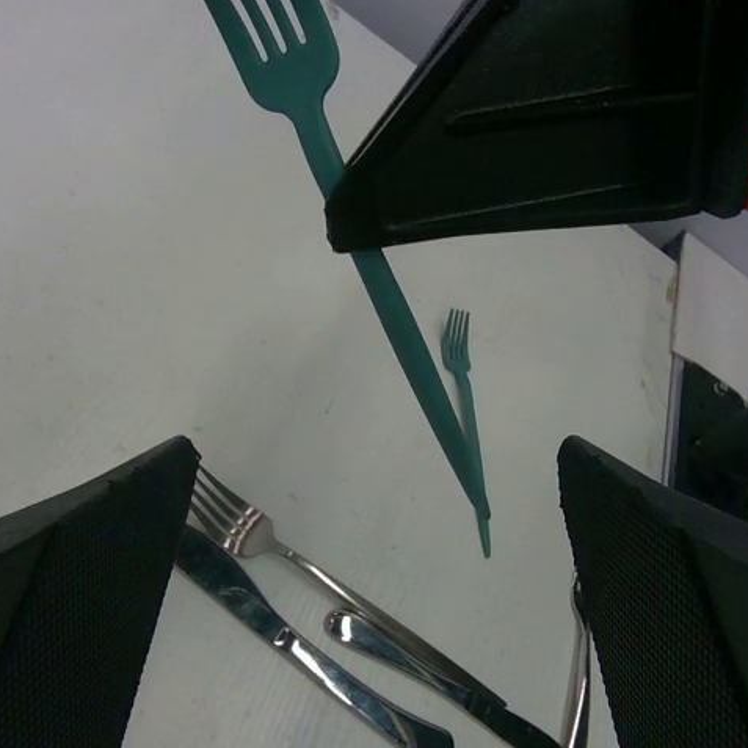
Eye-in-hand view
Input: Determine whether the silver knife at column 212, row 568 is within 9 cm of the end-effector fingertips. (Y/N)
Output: N
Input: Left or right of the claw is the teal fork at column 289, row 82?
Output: left
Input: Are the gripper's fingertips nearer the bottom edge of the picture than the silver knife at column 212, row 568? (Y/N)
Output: N
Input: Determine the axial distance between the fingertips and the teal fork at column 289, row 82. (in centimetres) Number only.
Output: 5.2
